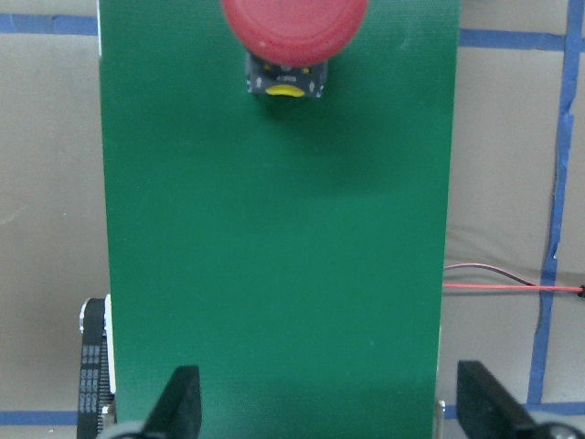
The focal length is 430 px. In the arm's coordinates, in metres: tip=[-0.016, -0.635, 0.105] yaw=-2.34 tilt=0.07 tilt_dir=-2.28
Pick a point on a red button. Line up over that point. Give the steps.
Red button: at (295, 23)
Going straight down, the gripper lands at: (315, 337)
Error right in the picture ~ -0.010 m
Error up in the picture ~ 0.117 m
Picture right, in the arm's axes = (cos(yaw), sin(yaw)) = (cos(-2.34), sin(-2.34)) = (-0.696, -0.718)
Picture up, in the arm's axes = (-sin(yaw), cos(yaw)) = (0.718, -0.696)
Move = error right * picture right + error up * picture up = -0.010 * (-0.696, -0.718) + 0.117 * (0.718, -0.696) = (0.091, -0.074) m
New position = tip + move = (-0.016, -0.635) + (0.091, -0.074) = (0.075, -0.709) m
Distance to move = sqrt(0.091**2 + (-0.074)**2) = 0.117 m
Already lined up (within 0.02 m)? 0.117 >= 0.02, so no
